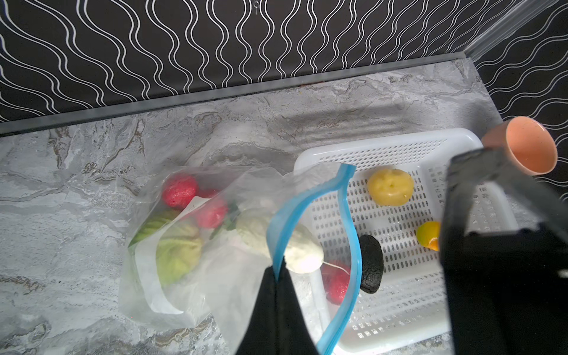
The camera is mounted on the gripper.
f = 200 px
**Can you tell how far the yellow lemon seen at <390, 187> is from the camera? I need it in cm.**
36.2 centimeters

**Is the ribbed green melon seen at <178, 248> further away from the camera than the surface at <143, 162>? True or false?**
false

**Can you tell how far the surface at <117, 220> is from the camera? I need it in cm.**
34.1 centimeters

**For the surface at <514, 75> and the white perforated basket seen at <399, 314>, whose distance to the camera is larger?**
the surface at <514, 75>

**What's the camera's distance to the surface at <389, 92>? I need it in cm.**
48.6 centimeters

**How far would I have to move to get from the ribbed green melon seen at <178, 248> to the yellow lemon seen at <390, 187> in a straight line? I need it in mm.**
360 millimeters

